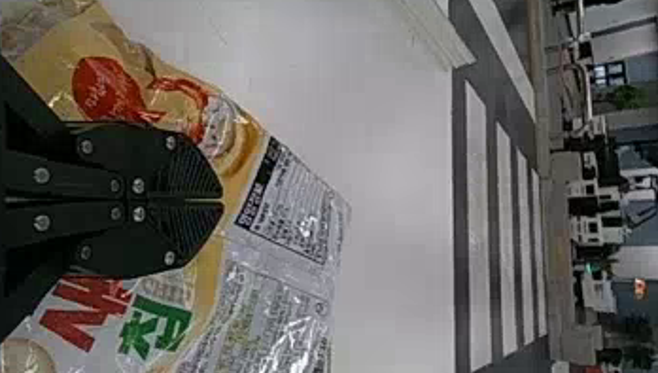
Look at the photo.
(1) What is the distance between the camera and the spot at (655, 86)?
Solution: approx. 39.4 feet
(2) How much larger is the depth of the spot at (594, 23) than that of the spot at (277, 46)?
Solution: approx. 39.2 feet
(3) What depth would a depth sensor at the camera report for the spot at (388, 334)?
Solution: approx. 1.4 feet
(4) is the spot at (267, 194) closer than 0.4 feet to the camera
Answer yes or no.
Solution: no
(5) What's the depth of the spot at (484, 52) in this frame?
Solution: approx. 12.9 feet
